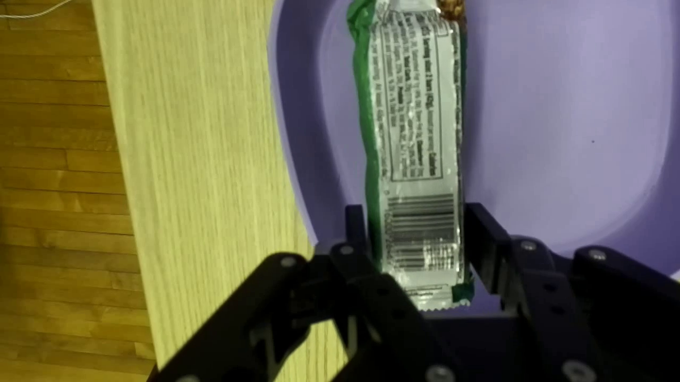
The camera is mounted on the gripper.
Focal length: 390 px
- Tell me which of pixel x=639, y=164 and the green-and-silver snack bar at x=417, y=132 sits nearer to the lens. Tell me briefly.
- The green-and-silver snack bar at x=417, y=132 is nearer the lens.
